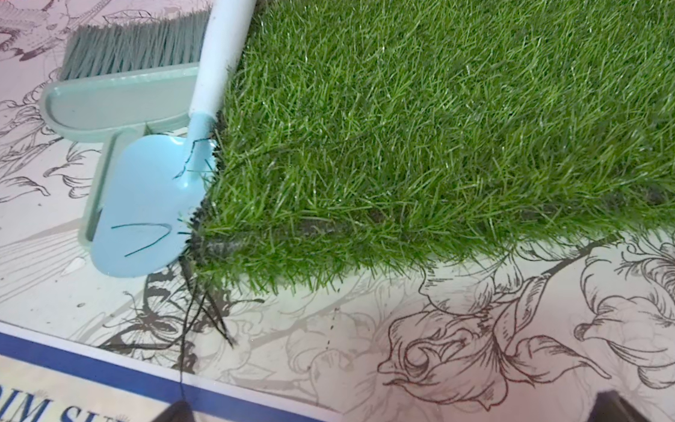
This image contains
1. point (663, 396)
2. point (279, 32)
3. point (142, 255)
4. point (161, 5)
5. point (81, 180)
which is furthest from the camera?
point (161, 5)

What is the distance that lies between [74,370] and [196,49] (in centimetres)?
20.3

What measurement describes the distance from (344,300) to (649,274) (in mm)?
146

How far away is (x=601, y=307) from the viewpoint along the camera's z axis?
17.1cm

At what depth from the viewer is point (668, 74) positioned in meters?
0.209

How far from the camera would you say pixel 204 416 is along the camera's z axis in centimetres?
17.3

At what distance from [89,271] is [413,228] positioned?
16.0 cm

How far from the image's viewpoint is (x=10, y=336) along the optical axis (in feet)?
0.671

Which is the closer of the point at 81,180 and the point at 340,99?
the point at 340,99

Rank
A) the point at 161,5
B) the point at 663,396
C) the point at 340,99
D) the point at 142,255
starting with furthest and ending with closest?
the point at 161,5
the point at 340,99
the point at 142,255
the point at 663,396

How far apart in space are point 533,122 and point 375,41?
11.8 centimetres

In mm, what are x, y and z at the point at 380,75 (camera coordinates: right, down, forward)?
(27, -77, 242)

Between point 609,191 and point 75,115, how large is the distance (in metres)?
0.314

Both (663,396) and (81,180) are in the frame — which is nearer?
(663,396)

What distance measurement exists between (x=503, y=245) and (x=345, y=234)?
70mm

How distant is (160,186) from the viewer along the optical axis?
9.12 inches

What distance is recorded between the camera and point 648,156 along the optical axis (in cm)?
17.5

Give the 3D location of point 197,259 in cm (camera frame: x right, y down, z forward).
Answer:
(-5.8, 1.9, 18.4)

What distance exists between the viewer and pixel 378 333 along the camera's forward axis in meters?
0.180

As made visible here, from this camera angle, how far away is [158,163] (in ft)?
0.794

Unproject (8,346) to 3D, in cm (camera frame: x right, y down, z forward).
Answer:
(-14.0, 5.4, 20.2)

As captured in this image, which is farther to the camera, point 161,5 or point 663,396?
point 161,5

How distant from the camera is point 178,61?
0.978 ft
